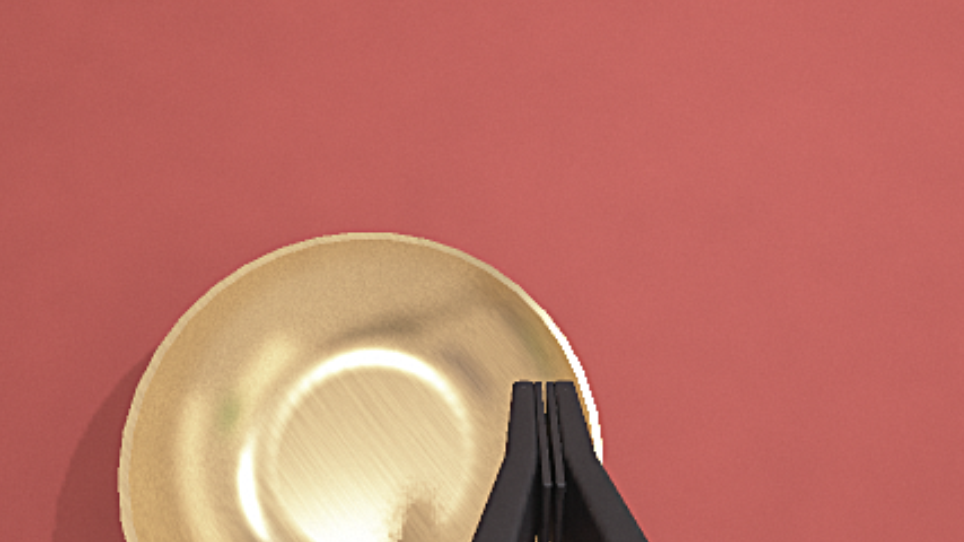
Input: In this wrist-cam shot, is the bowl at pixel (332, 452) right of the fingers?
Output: no
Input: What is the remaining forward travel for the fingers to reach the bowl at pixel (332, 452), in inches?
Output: 3.5 in
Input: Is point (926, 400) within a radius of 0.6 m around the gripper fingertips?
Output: yes
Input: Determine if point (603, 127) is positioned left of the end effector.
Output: no
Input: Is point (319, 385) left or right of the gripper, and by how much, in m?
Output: left 0.079 m
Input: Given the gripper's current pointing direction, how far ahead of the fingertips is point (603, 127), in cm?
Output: 25.0 cm
